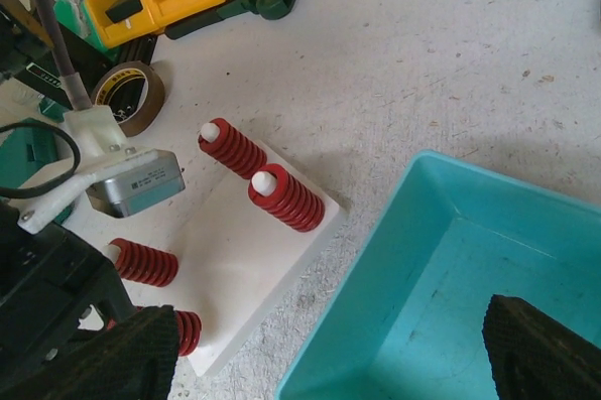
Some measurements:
Query: Need the vertical delta between the gripper's pointing axis and the teal tray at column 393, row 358 in tool coordinates. Answer in centimetres.
Result: 12.1 cm down
Query: Forward distance along the tool axis, fingertips to the red spring at column 232, row 149 (centimetres)?
Result: approximately 20.5 cm
Query: Sideways distance, fingertips to the teal tray (centimetres)?
Result: 4.1 cm to the right
